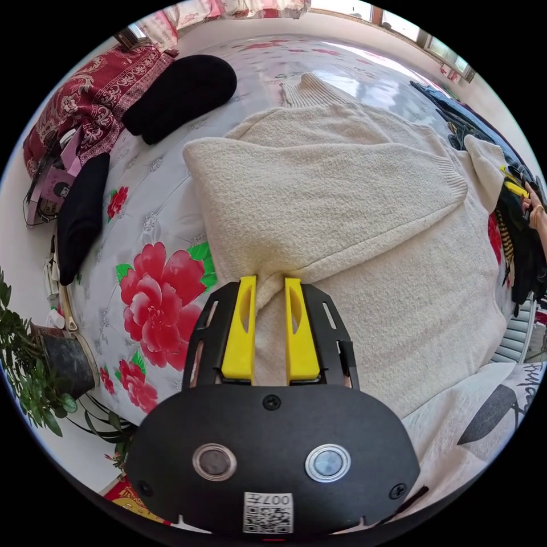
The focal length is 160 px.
the point at (362, 304) compared to the point at (180, 195), nearer: point at (362, 304)
the point at (313, 170) vs the point at (163, 241) farther: point at (163, 241)
the point at (335, 298) depth (from camera) (cm): 17.6
straight-line distance the point at (335, 298) to the point at (163, 241) (cm): 25.1
depth reading for the point at (176, 353) (cm): 19.6
